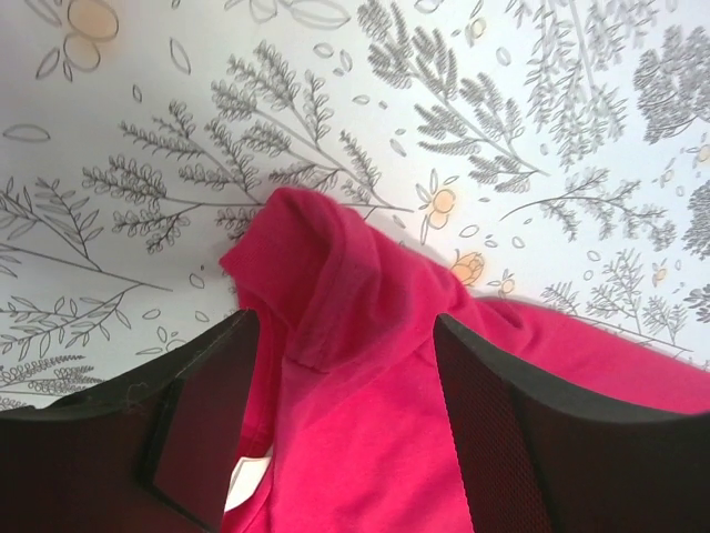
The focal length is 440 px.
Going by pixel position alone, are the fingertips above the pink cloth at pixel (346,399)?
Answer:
Yes.
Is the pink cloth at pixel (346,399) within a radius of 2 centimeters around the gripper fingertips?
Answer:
No.
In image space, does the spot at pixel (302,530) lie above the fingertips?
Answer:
No.
